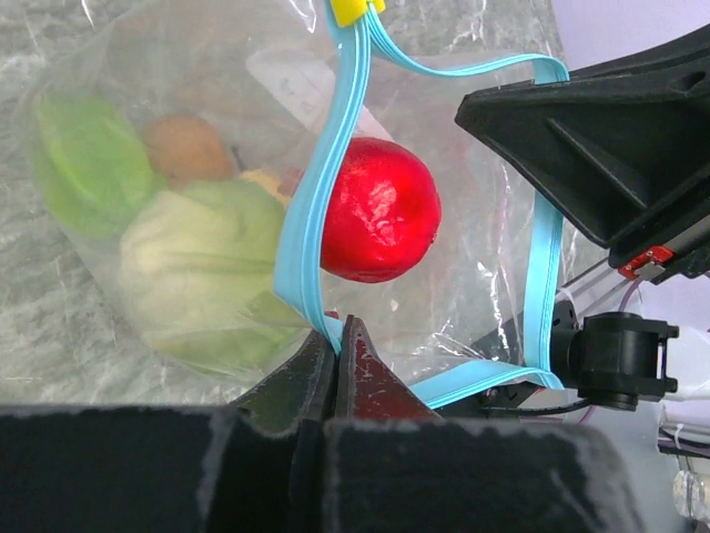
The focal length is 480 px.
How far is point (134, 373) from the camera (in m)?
0.306
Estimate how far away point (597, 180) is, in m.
0.185
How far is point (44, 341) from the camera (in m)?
0.279
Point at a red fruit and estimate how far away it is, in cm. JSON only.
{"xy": [384, 210], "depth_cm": 21.4}
